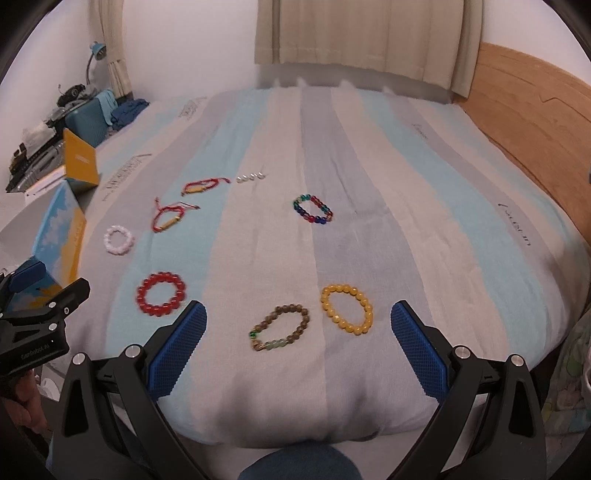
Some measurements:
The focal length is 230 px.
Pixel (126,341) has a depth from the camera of 20.4 cm.
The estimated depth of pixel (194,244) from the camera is 31.6 cm.
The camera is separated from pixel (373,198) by 40.5 cm.
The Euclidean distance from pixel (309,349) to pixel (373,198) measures 29.4 cm.
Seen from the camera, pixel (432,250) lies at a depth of 32.0 cm.
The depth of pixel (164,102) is 93.7 cm.
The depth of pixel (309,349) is 22.4 cm.
